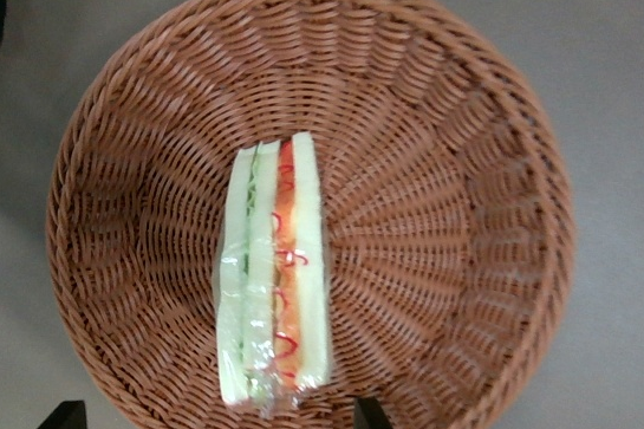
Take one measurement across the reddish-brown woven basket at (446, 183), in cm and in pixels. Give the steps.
Actual size ≈ 28.7 cm
Edges: (65, 321), (552, 137)
Apparent size = √((552 − 65)² + (321 − 137)²) = 521 px
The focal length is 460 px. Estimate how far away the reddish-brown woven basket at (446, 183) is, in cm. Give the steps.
Distance from the camera = focal length × actual size ÷ apparent size = 460 × 28.7 ÷ 521 = 25.3 cm
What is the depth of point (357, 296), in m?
0.30
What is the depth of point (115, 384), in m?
0.28
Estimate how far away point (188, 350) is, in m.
0.32
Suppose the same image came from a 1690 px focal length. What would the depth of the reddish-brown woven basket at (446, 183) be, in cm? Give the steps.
Distance from the camera = focal length × actual size ÷ apparent size = 1690 × 28.7 ÷ 521 = 93.1 cm
